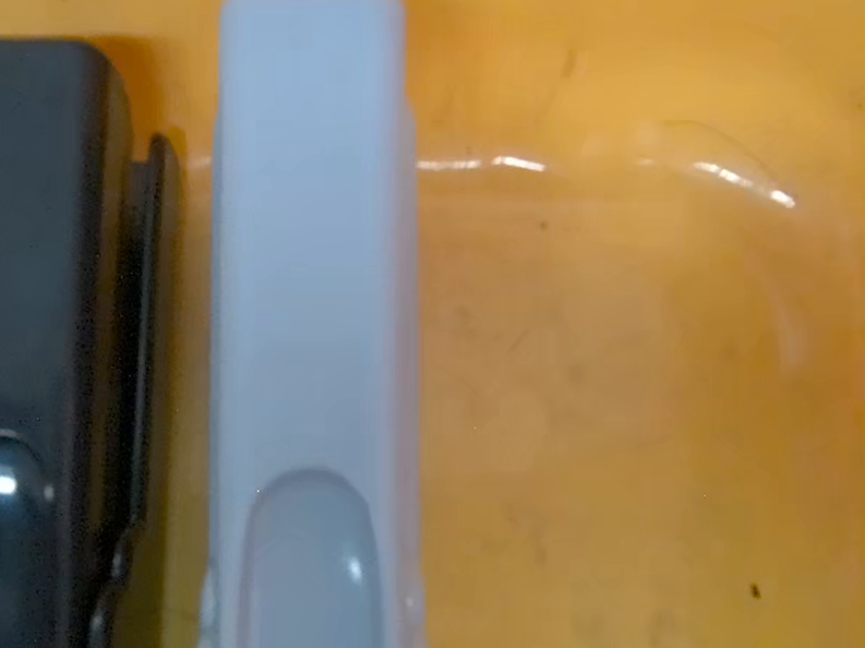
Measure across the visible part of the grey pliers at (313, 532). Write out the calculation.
Physical size ≈ 2.5 cm
Opposite edges: (209, 533), (419, 532)
Size in the image = sqrt((419 - 209)^2 + (533 - 532)^2) = 210 px
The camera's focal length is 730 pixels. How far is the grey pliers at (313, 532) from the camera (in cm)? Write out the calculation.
Depth = focal length * physical size / size in the image = 730 * 2.5 / 210 = 8.7 cm
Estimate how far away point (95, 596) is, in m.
0.097
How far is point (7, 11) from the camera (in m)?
0.109
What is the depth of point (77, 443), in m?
0.094
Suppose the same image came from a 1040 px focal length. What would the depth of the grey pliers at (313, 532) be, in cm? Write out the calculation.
Depth = focal length * physical size / size in the image = 1040 * 2.5 / 210 = 12.4 cm
